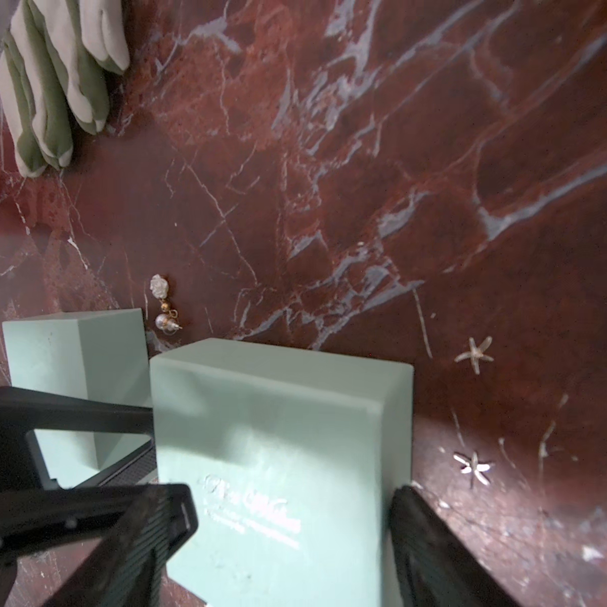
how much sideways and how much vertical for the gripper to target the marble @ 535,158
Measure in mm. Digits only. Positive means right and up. (69, 80)
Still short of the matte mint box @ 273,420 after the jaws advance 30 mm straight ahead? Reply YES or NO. NO
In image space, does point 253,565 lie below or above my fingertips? below
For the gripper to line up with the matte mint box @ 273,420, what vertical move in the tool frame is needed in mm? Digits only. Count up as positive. 12
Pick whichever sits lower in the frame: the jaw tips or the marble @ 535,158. the jaw tips
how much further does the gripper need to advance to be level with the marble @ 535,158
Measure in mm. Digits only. 37
